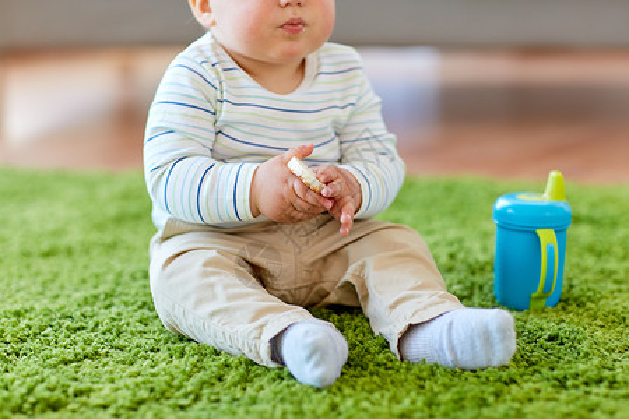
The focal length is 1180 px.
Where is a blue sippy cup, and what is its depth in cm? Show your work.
Pixel: (531, 246)
Opposite edges: (522, 309), (551, 172)
Size in the image = sqrt((551 - 522)**2 + (309 - 172)**2) = 140 px
Real size ~ 14.3 cm
Distance from the camera = focal length * real size / size in the image = 1180 * 14.3 / 140 = 120.5 cm
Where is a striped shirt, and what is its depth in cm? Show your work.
Pixel: (259, 130)
Opposite edges: (144, 144), (382, 122)
Size in the image = sqrt((382 - 144)**2 + (144 - 122)**2) = 239 px
Real size ~ 24.3 cm
Distance from the camera = focal length * real size / size in the image = 1180 * 24.3 / 239 = 120.0 cm
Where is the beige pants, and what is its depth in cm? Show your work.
Pixel: (290, 280)
Opposite edges: (153, 285), (440, 277)
Size in the image = sqrt((440 - 153)**2 + (285 - 277)**2) = 287 px
Real size ~ 28.2 cm
Distance from the camera = focal length * real size / size in the image = 1180 * 28.2 / 287 = 115.9 cm
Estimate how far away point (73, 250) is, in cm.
144.8
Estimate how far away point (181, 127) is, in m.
1.163
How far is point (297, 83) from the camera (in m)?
1.240
